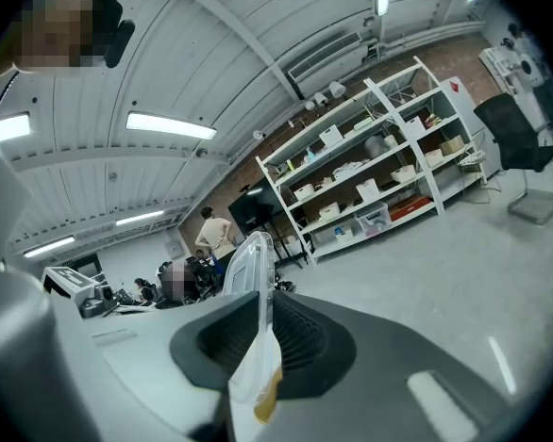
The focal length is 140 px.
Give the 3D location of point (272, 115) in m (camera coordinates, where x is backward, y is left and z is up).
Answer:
(-2.659, 0.063, 2.270)

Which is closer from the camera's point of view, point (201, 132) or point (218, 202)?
point (201, 132)

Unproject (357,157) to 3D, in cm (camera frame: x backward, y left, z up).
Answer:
(-215.9, -138.0, 106.8)

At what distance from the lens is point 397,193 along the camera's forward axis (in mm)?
1991

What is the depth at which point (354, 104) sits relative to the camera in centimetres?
156.0

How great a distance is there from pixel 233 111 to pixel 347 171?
2126 millimetres

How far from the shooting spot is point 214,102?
167.5 cm

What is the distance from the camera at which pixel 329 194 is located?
8.106ft

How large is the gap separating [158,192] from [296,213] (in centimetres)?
337.9

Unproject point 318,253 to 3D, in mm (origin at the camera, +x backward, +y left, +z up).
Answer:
(-2242, -681, -516)

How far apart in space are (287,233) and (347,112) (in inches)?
96.61

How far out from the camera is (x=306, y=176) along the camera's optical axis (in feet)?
8.577

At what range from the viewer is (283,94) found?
2185mm

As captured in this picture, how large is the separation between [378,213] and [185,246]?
20.122 feet

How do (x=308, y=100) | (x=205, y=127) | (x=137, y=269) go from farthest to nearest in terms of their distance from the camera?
(x=137, y=269) → (x=308, y=100) → (x=205, y=127)

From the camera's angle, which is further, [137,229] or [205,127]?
[137,229]

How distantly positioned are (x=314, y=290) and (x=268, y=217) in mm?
1555

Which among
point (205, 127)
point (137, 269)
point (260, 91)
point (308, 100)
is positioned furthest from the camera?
point (137, 269)

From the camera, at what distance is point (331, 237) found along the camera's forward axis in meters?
2.555

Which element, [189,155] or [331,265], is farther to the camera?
[189,155]

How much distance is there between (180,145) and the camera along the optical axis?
2117 millimetres

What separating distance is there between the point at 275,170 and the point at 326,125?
120.6 centimetres

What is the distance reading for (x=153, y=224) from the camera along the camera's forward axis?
3.775m
